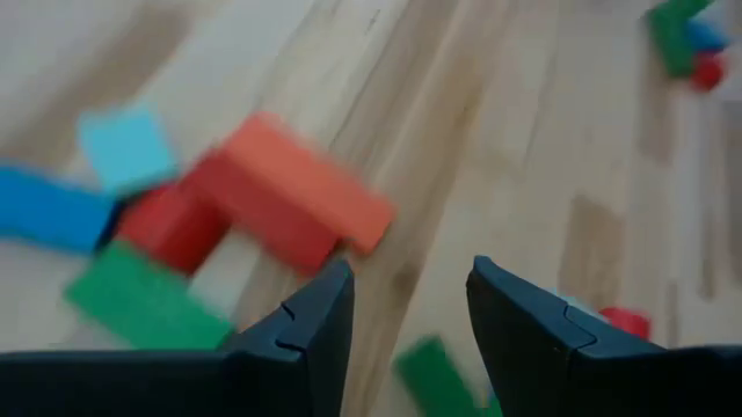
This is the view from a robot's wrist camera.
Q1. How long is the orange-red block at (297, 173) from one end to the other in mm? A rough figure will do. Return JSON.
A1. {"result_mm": 89}

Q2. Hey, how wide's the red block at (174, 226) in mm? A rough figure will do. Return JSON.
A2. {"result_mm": 38}

